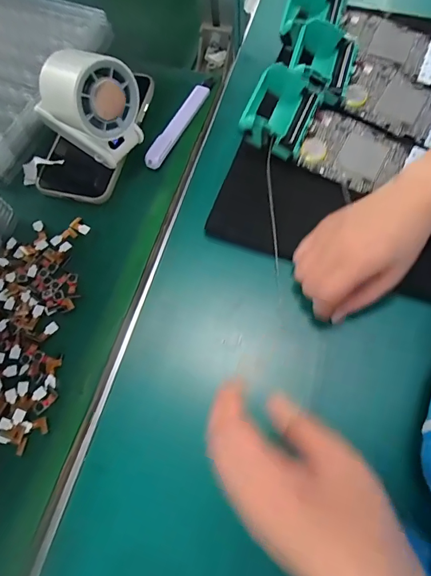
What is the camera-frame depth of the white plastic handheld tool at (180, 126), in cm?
39.6
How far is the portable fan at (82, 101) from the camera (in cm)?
34.5
